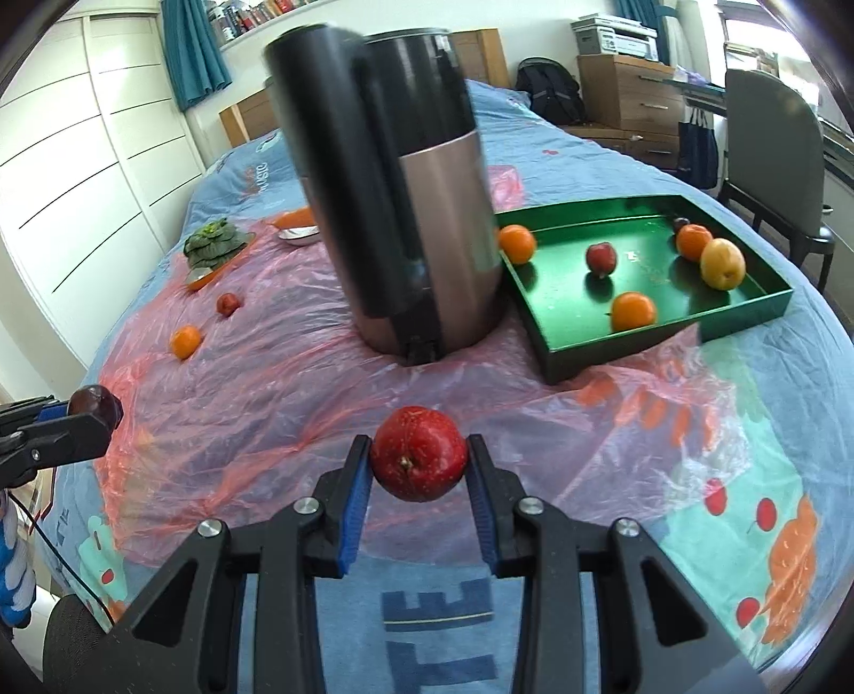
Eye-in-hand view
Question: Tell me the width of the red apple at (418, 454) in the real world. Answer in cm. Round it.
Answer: My estimate is 3cm.

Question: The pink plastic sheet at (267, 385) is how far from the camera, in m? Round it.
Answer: Close to 0.27m.

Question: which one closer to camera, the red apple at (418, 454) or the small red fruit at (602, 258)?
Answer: That's the red apple.

